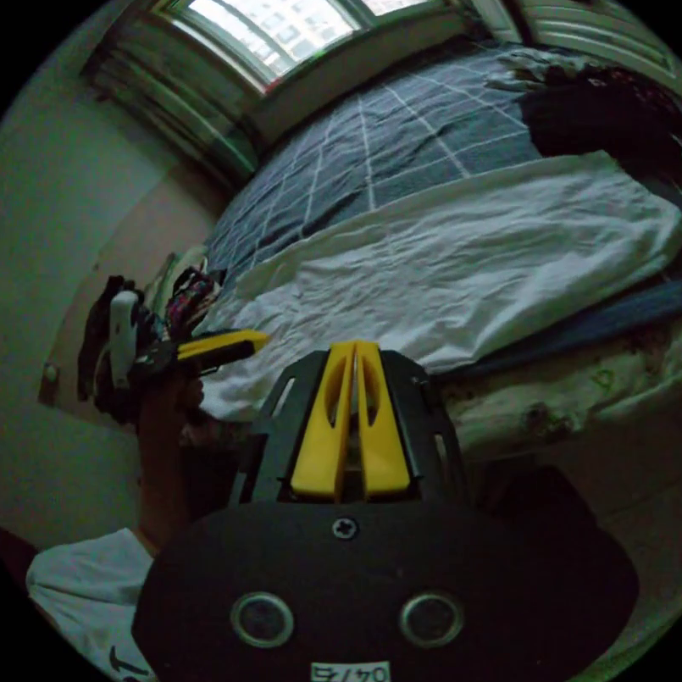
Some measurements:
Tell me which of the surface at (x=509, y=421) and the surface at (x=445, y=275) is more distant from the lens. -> The farther one is the surface at (x=445, y=275).
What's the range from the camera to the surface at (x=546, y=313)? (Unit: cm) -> About 21.9 cm.
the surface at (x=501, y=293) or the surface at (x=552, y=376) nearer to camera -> Going with the surface at (x=552, y=376).
